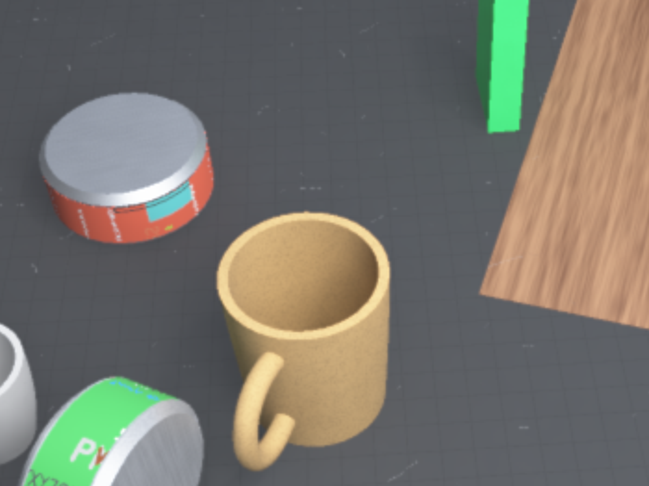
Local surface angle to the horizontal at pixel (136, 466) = 90 deg
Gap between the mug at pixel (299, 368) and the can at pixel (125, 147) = 0.09 m
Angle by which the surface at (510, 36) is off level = 90 deg
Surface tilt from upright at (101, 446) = 83 deg
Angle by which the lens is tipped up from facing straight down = 44 deg
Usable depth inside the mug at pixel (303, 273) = 0.08 m
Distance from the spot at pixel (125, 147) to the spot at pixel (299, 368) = 0.19 m
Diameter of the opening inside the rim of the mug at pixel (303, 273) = 0.06 m
